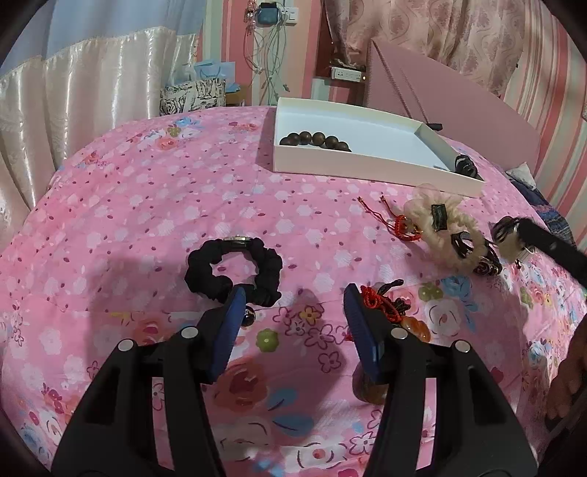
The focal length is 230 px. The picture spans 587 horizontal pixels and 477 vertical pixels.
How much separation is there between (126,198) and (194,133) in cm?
16.9

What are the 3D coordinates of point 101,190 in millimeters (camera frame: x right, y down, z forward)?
(-220, -50, 187)

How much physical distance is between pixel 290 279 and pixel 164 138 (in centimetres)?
28.9

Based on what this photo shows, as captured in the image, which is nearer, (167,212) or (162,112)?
(167,212)

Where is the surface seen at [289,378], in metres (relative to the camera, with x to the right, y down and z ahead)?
(-0.002, 0.081, 0.108)

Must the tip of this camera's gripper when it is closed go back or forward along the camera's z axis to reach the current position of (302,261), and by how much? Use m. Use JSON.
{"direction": "forward", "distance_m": 0.038}

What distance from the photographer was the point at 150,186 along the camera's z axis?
212mm

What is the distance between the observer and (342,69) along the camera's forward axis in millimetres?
835

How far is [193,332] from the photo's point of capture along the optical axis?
72 mm

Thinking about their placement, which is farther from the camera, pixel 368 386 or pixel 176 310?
pixel 176 310

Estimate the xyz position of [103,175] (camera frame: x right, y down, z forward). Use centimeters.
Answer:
(-23.7, -7.3, 20.1)

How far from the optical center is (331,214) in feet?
0.686

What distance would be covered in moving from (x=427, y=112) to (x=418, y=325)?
3.954ft

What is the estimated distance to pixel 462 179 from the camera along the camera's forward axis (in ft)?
0.826

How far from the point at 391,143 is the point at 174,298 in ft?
1.310

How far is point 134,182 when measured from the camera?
0.210 m

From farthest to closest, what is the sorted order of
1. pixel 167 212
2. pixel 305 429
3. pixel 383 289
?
pixel 167 212, pixel 383 289, pixel 305 429

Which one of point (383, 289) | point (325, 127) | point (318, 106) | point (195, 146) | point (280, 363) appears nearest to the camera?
point (280, 363)

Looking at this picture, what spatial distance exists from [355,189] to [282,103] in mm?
268

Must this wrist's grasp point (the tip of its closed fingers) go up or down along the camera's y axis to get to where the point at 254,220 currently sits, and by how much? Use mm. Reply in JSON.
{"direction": "up", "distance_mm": 47}

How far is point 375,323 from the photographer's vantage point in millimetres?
83

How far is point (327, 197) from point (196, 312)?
0.533 ft

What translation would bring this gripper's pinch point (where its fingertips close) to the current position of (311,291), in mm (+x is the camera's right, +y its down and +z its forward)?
(13, 4, 20)

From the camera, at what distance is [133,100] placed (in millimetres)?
386

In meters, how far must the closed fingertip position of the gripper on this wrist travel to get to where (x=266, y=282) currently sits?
0.020

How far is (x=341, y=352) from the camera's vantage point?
0.121m

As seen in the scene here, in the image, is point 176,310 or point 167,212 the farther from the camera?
point 167,212
